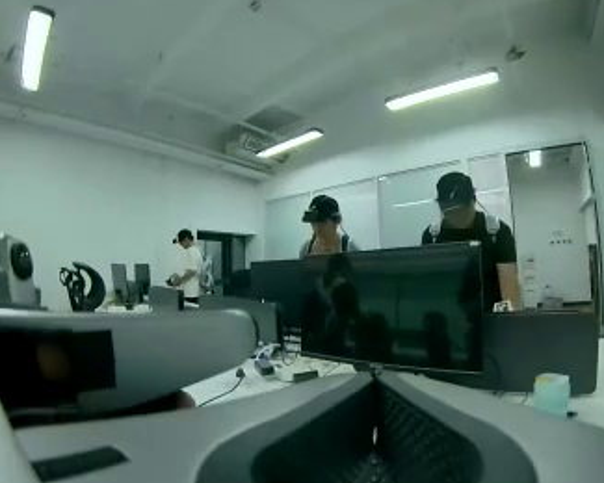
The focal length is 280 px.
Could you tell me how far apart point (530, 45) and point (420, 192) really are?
Approx. 7 feet.
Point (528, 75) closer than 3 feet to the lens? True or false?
False.
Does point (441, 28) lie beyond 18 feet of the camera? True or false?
False.
